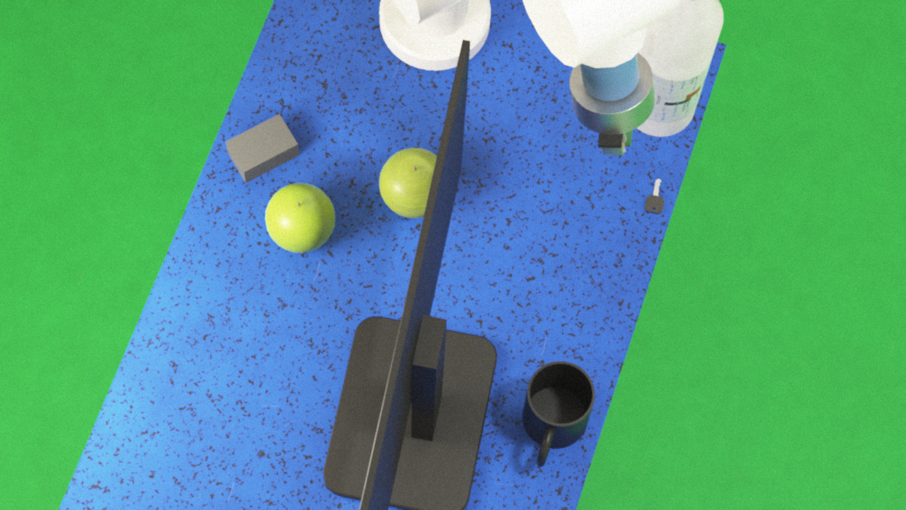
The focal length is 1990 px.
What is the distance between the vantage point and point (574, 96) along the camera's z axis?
6.576 ft

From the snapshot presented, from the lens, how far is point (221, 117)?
10.296ft

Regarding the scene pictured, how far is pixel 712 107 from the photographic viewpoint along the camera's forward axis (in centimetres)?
316.6

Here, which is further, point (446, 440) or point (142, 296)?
point (142, 296)

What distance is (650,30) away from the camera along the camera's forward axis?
2237 millimetres

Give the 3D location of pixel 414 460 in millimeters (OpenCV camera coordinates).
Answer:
(-44, 236, 2278)

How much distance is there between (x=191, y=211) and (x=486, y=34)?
0.427m

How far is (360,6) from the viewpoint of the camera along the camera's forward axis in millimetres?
2499

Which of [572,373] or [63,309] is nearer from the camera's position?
[572,373]

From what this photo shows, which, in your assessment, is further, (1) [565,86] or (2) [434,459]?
(1) [565,86]

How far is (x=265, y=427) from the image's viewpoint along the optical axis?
2298mm

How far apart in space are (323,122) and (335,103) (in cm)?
2.9

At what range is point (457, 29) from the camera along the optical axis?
2.450m

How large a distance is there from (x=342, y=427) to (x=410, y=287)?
1.466 feet

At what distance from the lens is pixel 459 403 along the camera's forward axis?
7.559 feet

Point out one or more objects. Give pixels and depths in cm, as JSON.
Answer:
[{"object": "block", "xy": [262, 148], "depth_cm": 238.8}, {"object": "mug", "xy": [558, 406], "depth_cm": 231.2}]

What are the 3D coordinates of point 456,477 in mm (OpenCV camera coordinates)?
(4, 254, 2272)

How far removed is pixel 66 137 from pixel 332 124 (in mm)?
820
